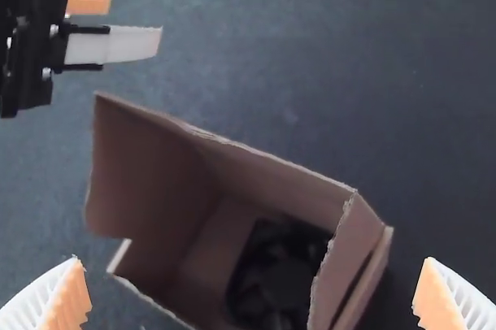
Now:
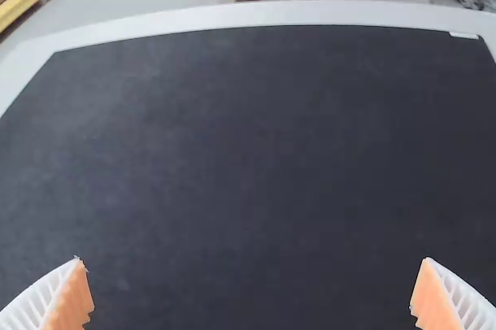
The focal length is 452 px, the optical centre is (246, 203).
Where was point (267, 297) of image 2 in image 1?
[441, 155]
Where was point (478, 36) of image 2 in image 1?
out of view
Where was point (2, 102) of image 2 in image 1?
out of view
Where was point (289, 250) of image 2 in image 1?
[462, 113]
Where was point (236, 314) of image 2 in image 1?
[409, 166]
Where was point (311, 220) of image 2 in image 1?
[482, 90]
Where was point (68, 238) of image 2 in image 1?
[224, 62]
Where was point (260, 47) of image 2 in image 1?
out of view
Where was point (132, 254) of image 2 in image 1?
[300, 85]
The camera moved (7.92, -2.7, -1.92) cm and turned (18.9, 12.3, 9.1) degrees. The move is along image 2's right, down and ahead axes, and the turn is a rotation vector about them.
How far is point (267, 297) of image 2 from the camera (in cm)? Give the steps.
Same point in image 1: (441, 155)
Lens distortion: too large to triangulate
Depth ~ 44.2 cm
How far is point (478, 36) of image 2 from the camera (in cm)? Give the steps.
Same point in image 1: out of view, so can't triangulate
Depth ~ 73.7 cm
